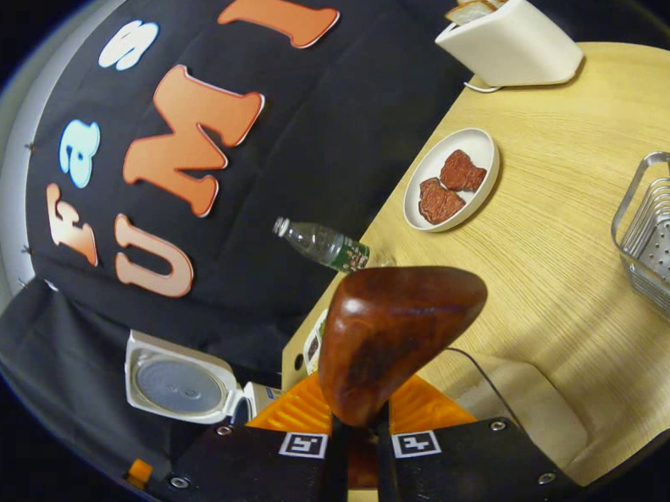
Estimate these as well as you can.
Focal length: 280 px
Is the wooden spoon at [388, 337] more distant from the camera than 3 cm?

Yes

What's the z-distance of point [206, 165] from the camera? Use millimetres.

590 mm

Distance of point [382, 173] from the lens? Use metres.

0.646 m

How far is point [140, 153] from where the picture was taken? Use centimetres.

53.7 cm

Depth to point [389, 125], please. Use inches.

22.4 in

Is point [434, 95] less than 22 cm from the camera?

No

